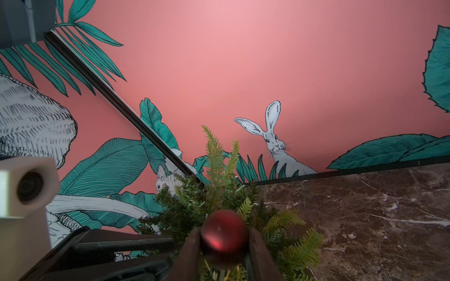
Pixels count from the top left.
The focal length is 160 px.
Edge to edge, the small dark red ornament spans 24 mm.
